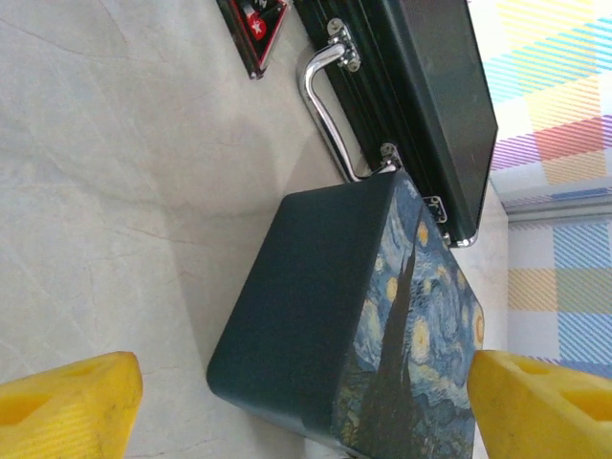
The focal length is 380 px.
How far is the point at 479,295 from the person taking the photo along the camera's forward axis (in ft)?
1.844

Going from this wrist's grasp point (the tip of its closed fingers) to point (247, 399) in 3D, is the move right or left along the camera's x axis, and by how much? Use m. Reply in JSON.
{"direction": "left", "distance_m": 0.023}

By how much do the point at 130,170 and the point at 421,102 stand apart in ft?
0.623

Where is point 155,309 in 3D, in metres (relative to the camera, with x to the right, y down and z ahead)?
(-0.062, 0.034, 0.160)

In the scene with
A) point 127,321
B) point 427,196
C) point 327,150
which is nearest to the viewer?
point 127,321

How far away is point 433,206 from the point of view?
302 mm

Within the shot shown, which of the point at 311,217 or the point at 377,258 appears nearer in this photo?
the point at 377,258

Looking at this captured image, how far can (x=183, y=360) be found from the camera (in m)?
0.168

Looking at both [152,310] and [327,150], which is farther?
[327,150]

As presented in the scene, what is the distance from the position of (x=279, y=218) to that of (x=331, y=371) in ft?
0.337

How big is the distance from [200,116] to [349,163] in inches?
4.82

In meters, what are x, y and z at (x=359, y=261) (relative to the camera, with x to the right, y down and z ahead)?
(0.025, 0.013, 0.163)

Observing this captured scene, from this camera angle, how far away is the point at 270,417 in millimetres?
164

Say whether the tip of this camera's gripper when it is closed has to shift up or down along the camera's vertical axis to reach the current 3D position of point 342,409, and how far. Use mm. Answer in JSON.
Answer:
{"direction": "down", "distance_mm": 28}

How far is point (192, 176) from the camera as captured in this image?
0.180 m

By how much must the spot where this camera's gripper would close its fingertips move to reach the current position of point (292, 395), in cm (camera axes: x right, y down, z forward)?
(-0.4, 2.7, 4.9)

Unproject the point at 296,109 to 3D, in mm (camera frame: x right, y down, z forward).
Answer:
(-2, -80, 248)

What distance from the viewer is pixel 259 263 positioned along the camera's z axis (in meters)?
0.204

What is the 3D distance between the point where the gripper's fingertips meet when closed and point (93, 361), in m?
0.048

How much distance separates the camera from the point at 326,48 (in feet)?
0.805

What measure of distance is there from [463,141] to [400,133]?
0.080 metres

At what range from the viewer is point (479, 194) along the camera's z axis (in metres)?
0.343

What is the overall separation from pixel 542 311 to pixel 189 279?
2.527 feet

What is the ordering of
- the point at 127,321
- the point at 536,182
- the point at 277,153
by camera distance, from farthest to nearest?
the point at 536,182 → the point at 277,153 → the point at 127,321

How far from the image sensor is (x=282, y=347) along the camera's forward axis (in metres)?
0.159

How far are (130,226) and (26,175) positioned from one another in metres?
0.040

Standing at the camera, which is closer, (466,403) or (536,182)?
(466,403)
